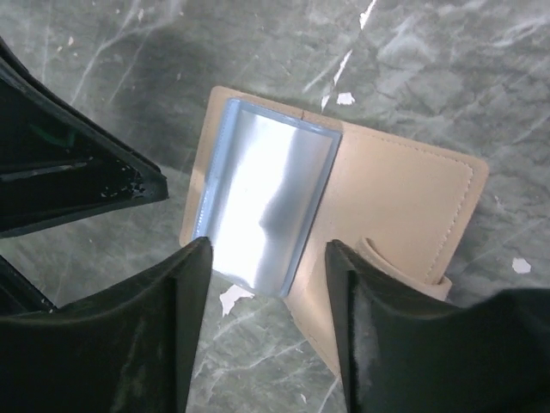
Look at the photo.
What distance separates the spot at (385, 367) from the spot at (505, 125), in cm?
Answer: 12.8 centimeters.
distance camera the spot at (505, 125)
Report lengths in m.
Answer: 0.145 meters.
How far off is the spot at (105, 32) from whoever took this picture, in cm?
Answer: 22.6 centimeters.
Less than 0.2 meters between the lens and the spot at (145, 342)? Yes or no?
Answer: Yes.
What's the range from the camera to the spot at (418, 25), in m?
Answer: 0.153 meters.
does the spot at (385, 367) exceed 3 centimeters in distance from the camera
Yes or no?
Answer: Yes.
